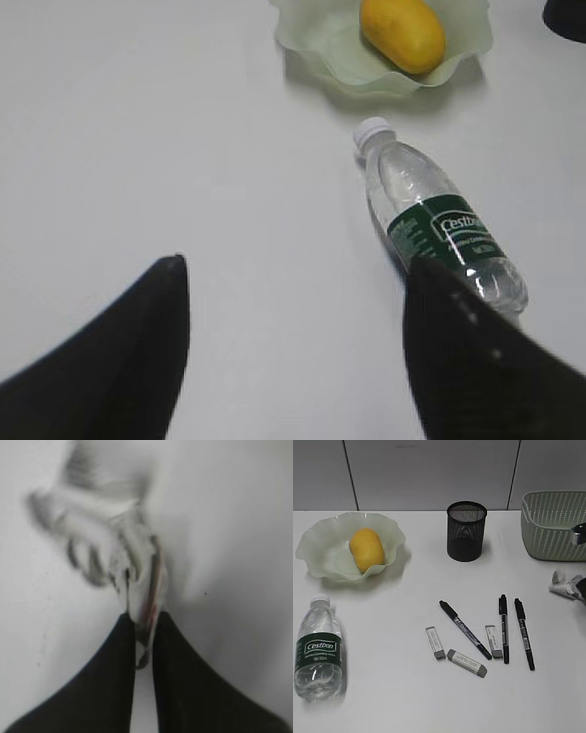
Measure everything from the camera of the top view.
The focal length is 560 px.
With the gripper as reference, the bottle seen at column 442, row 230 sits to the right.
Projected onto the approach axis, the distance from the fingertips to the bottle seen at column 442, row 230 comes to 21.9 centimeters.
